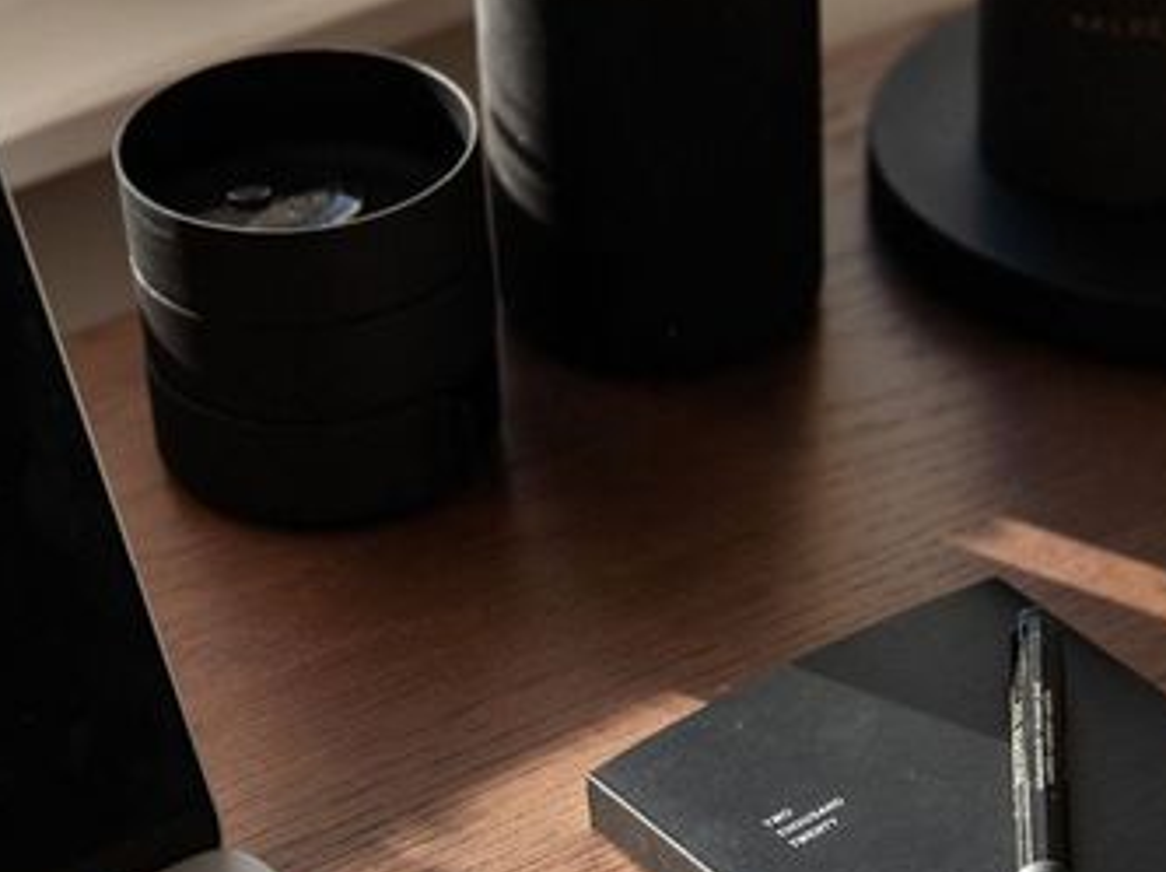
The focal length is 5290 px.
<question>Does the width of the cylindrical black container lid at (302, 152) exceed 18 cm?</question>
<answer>No</answer>
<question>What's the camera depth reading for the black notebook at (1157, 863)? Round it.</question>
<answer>104 cm.</answer>
